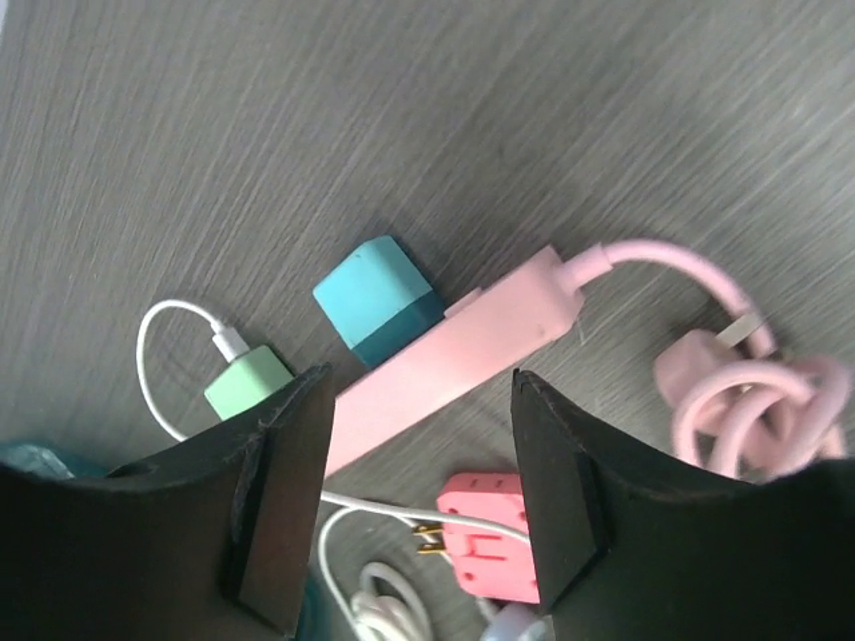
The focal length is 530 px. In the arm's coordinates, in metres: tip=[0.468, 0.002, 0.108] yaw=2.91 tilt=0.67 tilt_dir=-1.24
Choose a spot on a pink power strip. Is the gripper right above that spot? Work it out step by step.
Pink power strip: pixel (454, 354)
Where the gripper would land: (468, 335)
Error right in the image ≈ -0.004 m
Error up in the image ≈ -0.008 m
Image right, in the arm's axes = (cos(yaw), sin(yaw)) = (cos(2.91), sin(2.91)) = (-0.973, 0.230)
Image up, in the arm's axes = (-sin(yaw), cos(yaw)) = (-0.230, -0.973)
Move = error right × image right + error up × image up = -0.004 × (-0.973, 0.230) + (-0.008) × (-0.230, -0.973) = (0.006, 0.007) m
Target = tip + move = (0.468, 0.002) + (0.006, 0.007) = (0.474, 0.009) m
Length of the move = √(0.006² + 0.007²) = 0.009 m
Lined up (within 0.02 m)? 0.009 < 0.02, so yes
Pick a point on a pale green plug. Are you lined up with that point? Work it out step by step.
Pale green plug: pixel (249, 381)
Where the gripper would land: (468, 335)
Error right in the image ≈ -0.120 m
Error up in the image ≈ -0.048 m
Image right, in the arm's axes = (cos(yaw), sin(yaw)) = (cos(2.91), sin(2.91)) = (-0.973, 0.230)
Image up, in the arm's axes = (-sin(yaw), cos(yaw)) = (-0.230, -0.973)
Move = error right × image right + error up × image up = -0.120 × (-0.973, 0.230) + (-0.048) × (-0.230, -0.973) = (0.128, 0.019) m
Target = tip + move = (0.468, 0.002) + (0.128, 0.019) = (0.596, 0.021) m
Length of the move = √(0.128² + 0.019²) = 0.129 m
Lined up (within 0.02 m)? 0.129 ≥ 0.02, so no
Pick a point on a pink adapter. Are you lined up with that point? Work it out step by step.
Pink adapter: pixel (492, 574)
Where the gripper would land: (468, 335)
Error right in the image ≈ 0.006 m
Error up in the image ≈ -0.138 m
Image right, in the arm's axes = (cos(yaw), sin(yaw)) = (cos(2.91), sin(2.91)) = (-0.973, 0.230)
Image up, in the arm's axes = (-sin(yaw), cos(yaw)) = (-0.230, -0.973)
Move = error right × image right + error up × image up = 0.006 × (-0.973, 0.230) + (-0.138) × (-0.230, -0.973) = (0.026, 0.136) m
Target = tip + move = (0.468, 0.002) + (0.026, 0.136) = (0.494, 0.138) m
Length of the move = √(0.026² + 0.136²) = 0.138 m
Lined up (within 0.02 m)? 0.138 ≥ 0.02, so no
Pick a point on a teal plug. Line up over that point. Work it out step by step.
Teal plug: pixel (378, 301)
Where the gripper would land: (468, 335)
Error right in the image ≈ -0.045 m
Error up in the image ≈ 0.003 m
Image right, in the arm's axes = (cos(yaw), sin(yaw)) = (cos(2.91), sin(2.91)) = (-0.973, 0.230)
Image up, in the arm's axes = (-sin(yaw), cos(yaw)) = (-0.230, -0.973)
Move = error right × image right + error up × image up = -0.045 × (-0.973, 0.230) + 0.003 × (-0.230, -0.973) = (0.043, -0.013) m
Target = tip + move = (0.468, 0.002) + (0.043, -0.013) = (0.511, -0.011) m
Length of the move = √(0.043² + (-0.013)²) = 0.045 m
Lined up before moving (within 0.02 m)? 0.045 ≥ 0.02, so no
